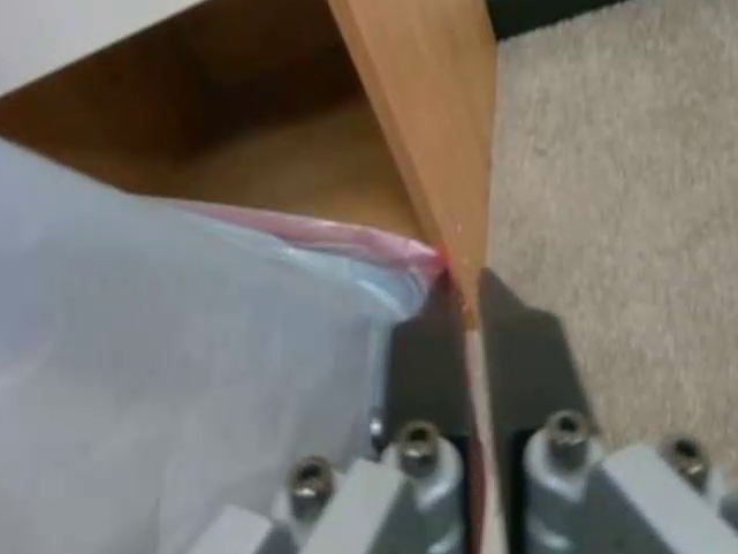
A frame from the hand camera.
What is the distance between pixel (592,295) and pixel (487,65), measured point to point?
(1) 49 centimetres
(2) 25 centimetres
2

Distance of pixel (89,153) from the lens?
(1) 61 centimetres
(2) 89 centimetres
1

Tell me how far into the scene pixel (592,295) sits, measured from the camera.
(1) 45 centimetres
(2) 89 centimetres
1

